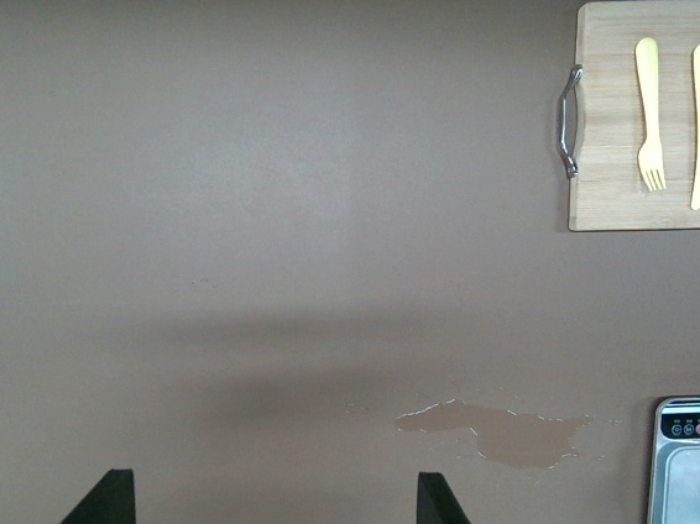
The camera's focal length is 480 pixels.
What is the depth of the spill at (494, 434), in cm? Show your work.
Actual span ≈ 21.7 cm
Edges: (396, 421), (569, 444)
Span in pixels = √((569 - 396)² + (444 - 421)²) = 175 px
Depth = focal length · actual span / span in pixels = 480 · 21.7 / 175 = 59.5 cm
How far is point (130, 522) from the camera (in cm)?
15.1
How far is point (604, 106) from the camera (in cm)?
52.1
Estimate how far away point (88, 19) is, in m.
0.497
